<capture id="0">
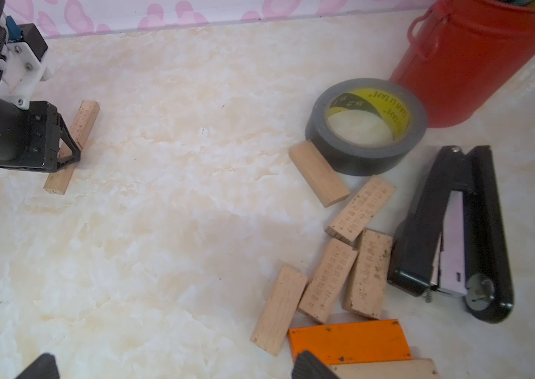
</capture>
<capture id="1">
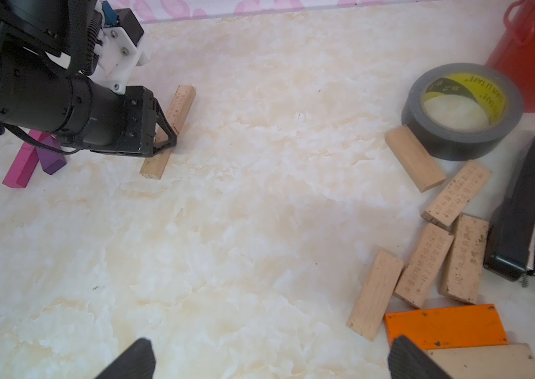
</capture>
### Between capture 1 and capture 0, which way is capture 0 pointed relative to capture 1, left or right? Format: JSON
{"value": "right"}

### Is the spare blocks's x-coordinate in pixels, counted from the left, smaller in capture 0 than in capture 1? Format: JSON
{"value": "yes"}

